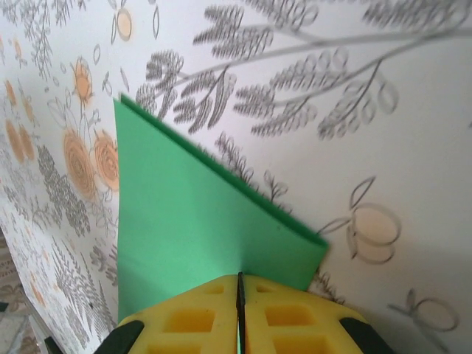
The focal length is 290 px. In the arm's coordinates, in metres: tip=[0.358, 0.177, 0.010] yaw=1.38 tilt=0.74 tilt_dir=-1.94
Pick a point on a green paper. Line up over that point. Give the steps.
Green paper: pixel (194, 226)
Going straight down, the gripper lands at: (243, 285)
Offset right in the picture ~ -0.021 m
Offset up in the picture ~ 0.014 m
Picture right, in the arm's axes = (cos(yaw), sin(yaw)) = (cos(1.38), sin(1.38)) = (0.190, 0.982)
Picture up, in the arm's axes = (-sin(yaw), cos(yaw)) = (-0.982, 0.190)
Move = offset right * picture right + offset up * picture up = -0.021 * (0.190, 0.982) + 0.014 * (-0.982, 0.190) = (-0.018, -0.018) m
Target = tip + move = (0.358, 0.177) + (-0.018, -0.018) = (0.340, 0.159) m
Distance to move = sqrt((-0.018)**2 + (-0.018)**2) = 0.025 m
Already lined up (within 0.02 m)? 0.025 >= 0.02, so no
